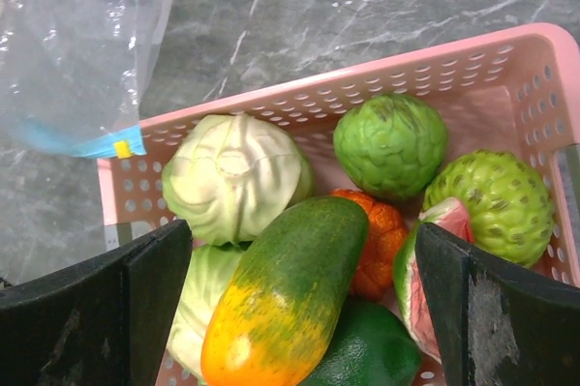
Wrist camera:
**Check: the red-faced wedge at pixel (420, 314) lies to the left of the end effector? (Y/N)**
N

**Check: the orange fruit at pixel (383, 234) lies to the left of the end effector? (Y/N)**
N

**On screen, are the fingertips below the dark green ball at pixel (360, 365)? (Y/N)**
N

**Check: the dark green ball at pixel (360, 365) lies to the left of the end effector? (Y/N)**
N

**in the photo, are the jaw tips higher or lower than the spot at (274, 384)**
higher

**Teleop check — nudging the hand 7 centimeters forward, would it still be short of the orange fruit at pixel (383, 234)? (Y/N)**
N

